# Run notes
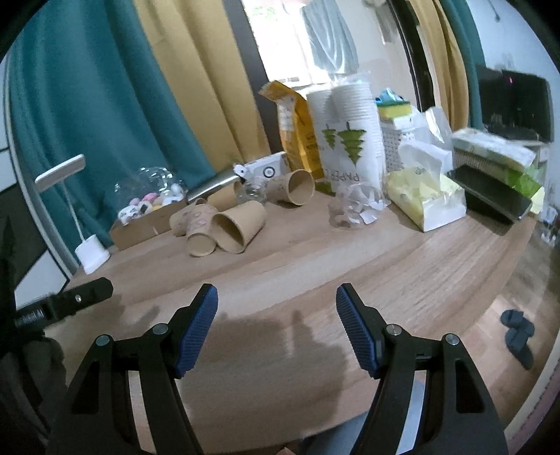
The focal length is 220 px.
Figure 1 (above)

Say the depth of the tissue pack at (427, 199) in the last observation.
Approx. 0.235 metres.
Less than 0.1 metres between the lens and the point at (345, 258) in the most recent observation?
No.
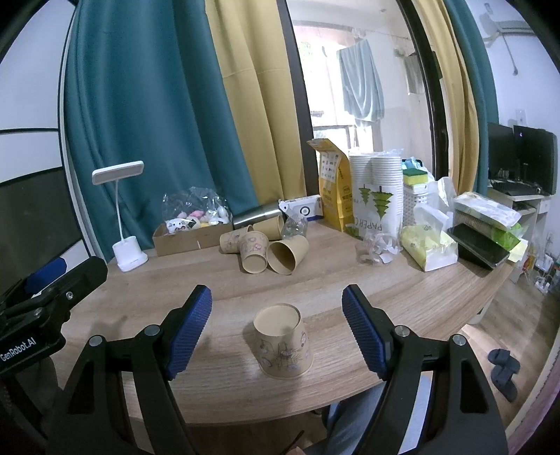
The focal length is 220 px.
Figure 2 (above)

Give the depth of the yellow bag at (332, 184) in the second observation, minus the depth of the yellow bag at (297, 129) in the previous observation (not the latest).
0.146 metres.
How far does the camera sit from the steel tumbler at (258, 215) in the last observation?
Approx. 0.643 metres.
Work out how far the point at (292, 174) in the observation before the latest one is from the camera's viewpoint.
Approx. 0.405 metres.
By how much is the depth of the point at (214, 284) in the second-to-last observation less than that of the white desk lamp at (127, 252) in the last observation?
0.259 metres.
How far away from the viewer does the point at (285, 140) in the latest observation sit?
Approx. 0.605 metres.
